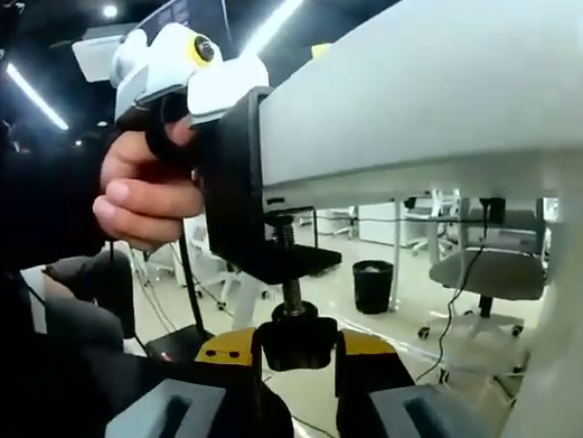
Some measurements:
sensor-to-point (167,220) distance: 13.0 centimeters
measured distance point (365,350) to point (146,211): 13.0 centimeters
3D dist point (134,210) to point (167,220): 2.2 centimeters
